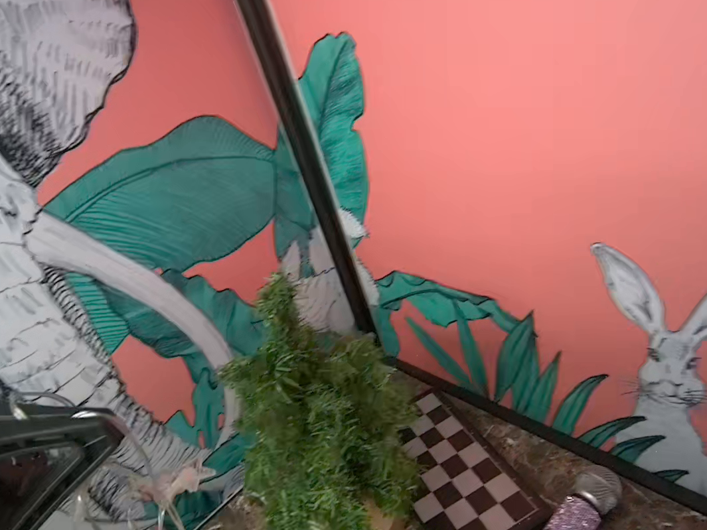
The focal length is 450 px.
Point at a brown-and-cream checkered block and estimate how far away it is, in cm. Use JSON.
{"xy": [475, 509], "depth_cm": 58.3}
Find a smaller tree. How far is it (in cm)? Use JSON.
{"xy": [329, 406], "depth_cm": 44.3}
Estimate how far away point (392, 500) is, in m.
0.467
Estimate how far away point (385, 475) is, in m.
0.474
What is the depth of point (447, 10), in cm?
47.7
